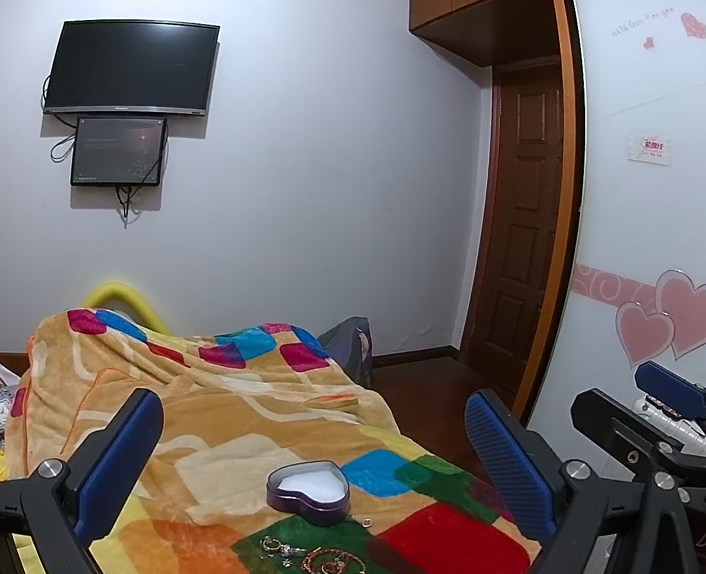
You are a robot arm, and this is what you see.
<question>Which lies at the greater depth: the surface at column 257, row 409 or the surface at column 521, row 208?</question>
<answer>Probably the surface at column 521, row 208.</answer>
<question>What depth would a depth sensor at the camera report for the surface at column 136, row 284?</question>
<answer>I'd estimate 1376 mm.</answer>
<question>which is nearer, the surface at column 174, row 15 or the surface at column 527, row 125</question>
<answer>The surface at column 174, row 15, it seems.</answer>
<question>distance the surface at column 527, row 125 and the surface at column 136, row 284</question>
<answer>Just about 2303 mm.</answer>
<question>Please report the distance between the lens and the surface at column 594, row 177.</question>
<answer>1021 mm.</answer>
<question>Range to the surface at column 600, row 128?</question>
<answer>Roughly 966 mm.</answer>
